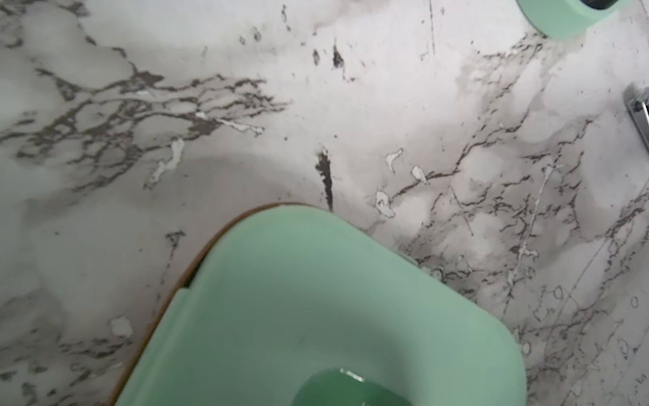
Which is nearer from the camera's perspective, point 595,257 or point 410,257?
point 410,257

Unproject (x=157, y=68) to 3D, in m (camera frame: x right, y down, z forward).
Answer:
(-0.040, -0.031, 0.108)

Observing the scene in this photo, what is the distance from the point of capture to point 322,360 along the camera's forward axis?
87mm

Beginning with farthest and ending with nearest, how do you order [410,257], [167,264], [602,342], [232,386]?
[602,342] → [410,257] → [167,264] → [232,386]

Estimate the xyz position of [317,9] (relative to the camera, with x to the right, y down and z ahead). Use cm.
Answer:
(-0.1, -5.2, 12.4)

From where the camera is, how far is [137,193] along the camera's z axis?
10.4cm

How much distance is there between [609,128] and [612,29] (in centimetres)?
4.2

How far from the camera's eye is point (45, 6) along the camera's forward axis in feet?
0.333

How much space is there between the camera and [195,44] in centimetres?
11.1

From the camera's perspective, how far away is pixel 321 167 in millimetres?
120

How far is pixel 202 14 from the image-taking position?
113 millimetres

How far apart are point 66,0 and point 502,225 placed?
5.46 inches

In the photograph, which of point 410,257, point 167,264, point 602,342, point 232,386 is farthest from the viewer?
point 602,342

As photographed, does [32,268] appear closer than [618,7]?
Yes

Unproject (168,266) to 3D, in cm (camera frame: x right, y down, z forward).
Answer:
(-3.8, 1.5, 10.4)

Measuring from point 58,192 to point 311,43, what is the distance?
0.241 ft

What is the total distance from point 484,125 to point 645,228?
9.8cm

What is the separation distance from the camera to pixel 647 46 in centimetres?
18.1

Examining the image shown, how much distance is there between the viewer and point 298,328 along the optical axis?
0.086 metres

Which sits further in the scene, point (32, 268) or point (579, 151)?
point (579, 151)

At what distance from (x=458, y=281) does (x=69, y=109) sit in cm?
11.6

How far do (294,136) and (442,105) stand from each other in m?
0.054

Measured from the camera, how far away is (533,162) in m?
0.150
